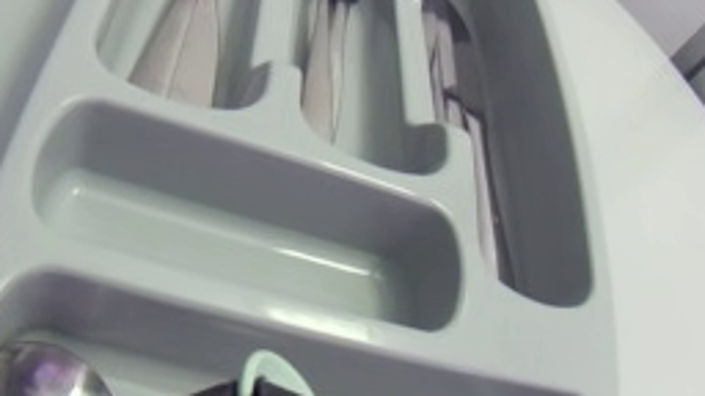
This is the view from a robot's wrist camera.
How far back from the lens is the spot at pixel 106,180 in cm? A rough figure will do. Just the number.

18

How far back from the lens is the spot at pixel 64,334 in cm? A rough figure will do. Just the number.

15

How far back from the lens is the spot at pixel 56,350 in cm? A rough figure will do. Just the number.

14

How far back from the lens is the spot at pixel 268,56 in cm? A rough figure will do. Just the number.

23

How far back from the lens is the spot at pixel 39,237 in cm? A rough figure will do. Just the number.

13

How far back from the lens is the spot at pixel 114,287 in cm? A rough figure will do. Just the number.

14

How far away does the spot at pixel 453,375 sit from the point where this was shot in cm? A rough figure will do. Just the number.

17

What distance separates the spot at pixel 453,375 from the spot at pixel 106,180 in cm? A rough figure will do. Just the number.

12

